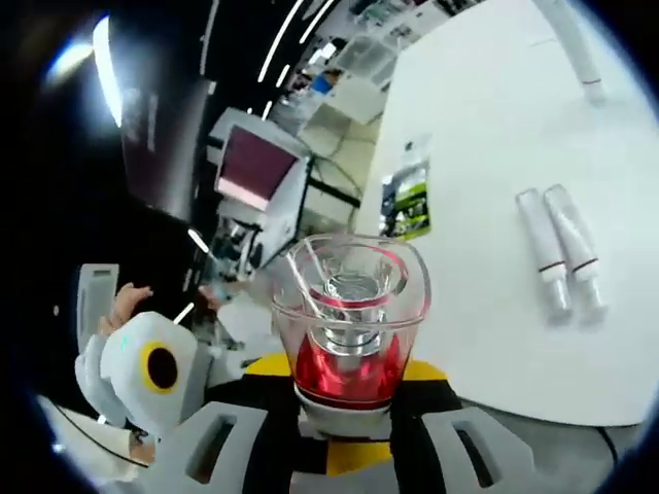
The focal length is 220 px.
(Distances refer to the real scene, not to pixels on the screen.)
- distance from point <347, 217> to point <293, 187>: 1.64 meters
- estimated depth of point <347, 217>: 2.18 meters
- point <396, 161> depth from viewpoint: 0.42 meters
- distance from camera to point <422, 155>: 0.35 meters
- point <344, 70> vs point <223, 126> closest: Point <344, 70>
- measured depth of point <293, 187>: 0.56 meters
- point <396, 161> → point <344, 70> length: 1.71 meters
- viewer distance to point <293, 127>: 3.24 meters
